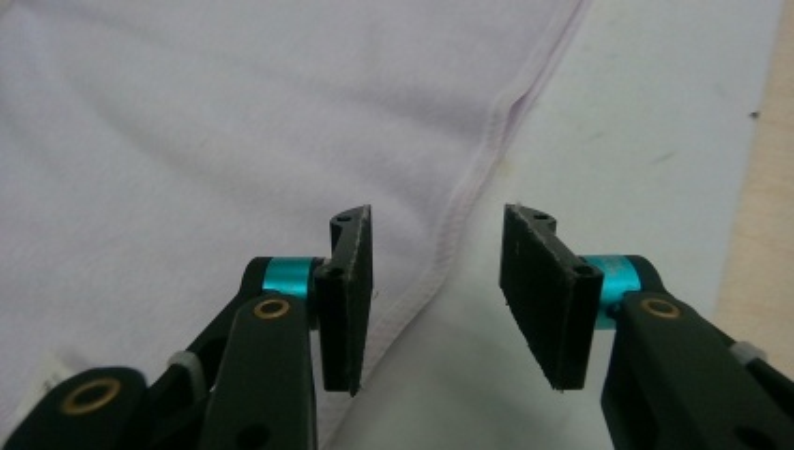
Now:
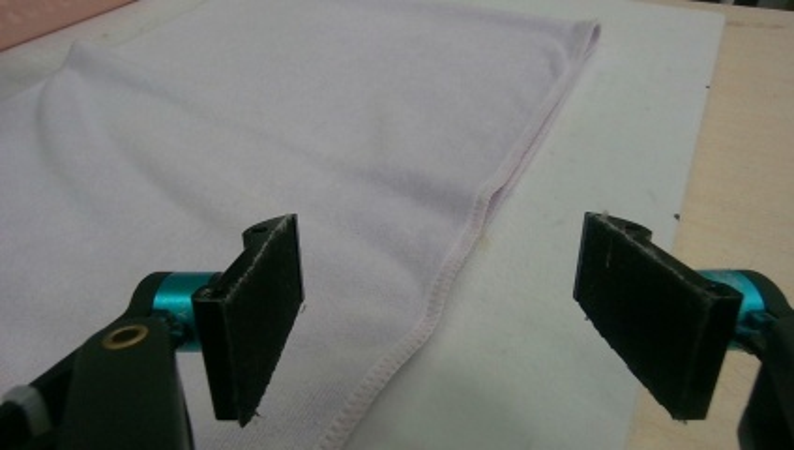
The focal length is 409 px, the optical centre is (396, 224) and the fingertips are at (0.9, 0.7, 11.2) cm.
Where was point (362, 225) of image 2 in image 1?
[353, 157]
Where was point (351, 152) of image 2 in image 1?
[337, 70]
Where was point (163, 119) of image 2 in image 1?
[123, 52]
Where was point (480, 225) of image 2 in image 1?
[498, 146]
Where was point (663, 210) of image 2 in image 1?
[736, 110]
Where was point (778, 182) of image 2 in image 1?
out of view
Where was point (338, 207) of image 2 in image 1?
[323, 137]
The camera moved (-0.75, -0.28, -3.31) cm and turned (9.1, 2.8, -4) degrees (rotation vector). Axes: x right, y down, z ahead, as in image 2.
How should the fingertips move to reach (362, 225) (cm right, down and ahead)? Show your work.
In image 1: (353, 157)
Lens distortion: small
Corrected for the turn = (353, 157) rotated by (-9.1, -2.8, 4) degrees = (336, 219)
Parallax in x = 336 - 362 = -26 px
Pixels from centre = 336 - 396 = -60 px
Depth = (focal length * move right - pixels from centre * move ahead) / parallax = (409 * (-0.75) - (-60) * (-3.31)) / (-26) = (-306.75 - 198.6) / (-26) = -505.35 / (-26) = 19.4 cm
Right of the camera = (x - centre x) * depth / focal length = (362 - 396) * 19.4 / 409 = -1.6 cm
Down from the camera = (y - centre y) * depth / focal length = (225 - 224) * 19.4 / 409 = 0.0 cm
Offset = (right, down, depth) - fingertips = (-1.6, 0.0, 19.4) - (0.9, 0.7, 11.2) = (-2.5, -0.7, 8.2) cm
Between the fingers? no
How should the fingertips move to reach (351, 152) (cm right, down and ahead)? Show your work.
In image 1: (337, 70)
Lens distortion: small
Corrected for the turn = (337, 70) rotated by (-9.1, -2.8, 4) degrees = (328, 135)
Parallax in x = 328 - 351 = -23 px
Pixels from centre = 328 - 396 = -68 px
Depth = (focal length * move right - pixels from centre * move ahead) / parallax = (409 * (-0.75) - (-68) * (-3.31)) / (-23) = (-306.75 - 225.08) / (-23) = -531.83 / (-23) = 23.1 cm
Right of the camera = (x - centre x) * depth / focal length = (351 - 396) * 23.1 / 409 = -2.5 cm
Down from the camera = (y - centre y) * depth / focal length = (152 - 224) * 23.1 / 409 = -4.1 cm
Offset = (right, down, depth) - fingertips = (-2.5, -4.1, 23.1) - (0.9, 0.7, 11.2) = (-3.4, -4.8, 11.9) cm
Between the fingers? no
